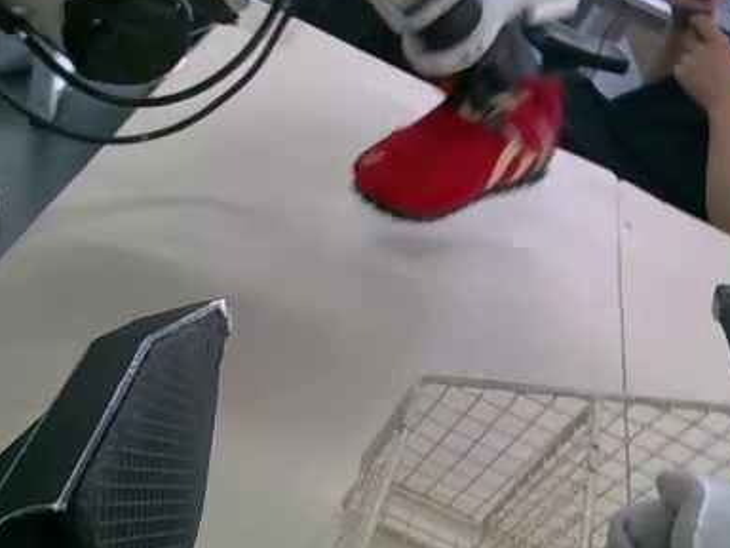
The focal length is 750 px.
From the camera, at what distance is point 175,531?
0.083 meters

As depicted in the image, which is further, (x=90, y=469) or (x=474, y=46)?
(x=474, y=46)

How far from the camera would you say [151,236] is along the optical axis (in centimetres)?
44.3

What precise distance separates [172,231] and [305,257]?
0.081 metres

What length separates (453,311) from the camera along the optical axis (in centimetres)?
49.1

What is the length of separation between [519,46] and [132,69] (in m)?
0.222

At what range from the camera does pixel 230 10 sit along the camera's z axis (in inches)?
14.97

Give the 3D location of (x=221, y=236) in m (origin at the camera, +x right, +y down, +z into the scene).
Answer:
(-0.087, -0.023, 0.463)

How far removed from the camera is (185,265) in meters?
0.439

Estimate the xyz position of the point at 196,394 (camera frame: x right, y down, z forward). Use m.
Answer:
(-0.020, 0.015, 0.093)

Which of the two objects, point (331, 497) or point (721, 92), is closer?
point (331, 497)

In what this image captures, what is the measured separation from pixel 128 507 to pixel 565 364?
457 millimetres

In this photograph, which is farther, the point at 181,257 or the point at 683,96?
the point at 683,96

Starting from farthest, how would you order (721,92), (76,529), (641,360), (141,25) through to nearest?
(721,92) → (641,360) → (141,25) → (76,529)

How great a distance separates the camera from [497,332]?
1.621 ft

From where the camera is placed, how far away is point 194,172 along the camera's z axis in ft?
1.612

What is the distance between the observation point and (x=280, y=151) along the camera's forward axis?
1.754ft

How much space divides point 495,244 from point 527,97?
0.133m

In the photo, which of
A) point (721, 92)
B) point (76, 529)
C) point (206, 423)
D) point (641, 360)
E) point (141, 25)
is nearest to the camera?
point (76, 529)

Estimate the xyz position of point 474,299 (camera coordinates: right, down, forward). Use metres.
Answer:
(0.075, 0.017, 0.506)

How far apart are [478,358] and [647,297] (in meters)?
0.201

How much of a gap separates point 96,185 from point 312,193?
139 mm

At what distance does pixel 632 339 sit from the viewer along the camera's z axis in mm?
545
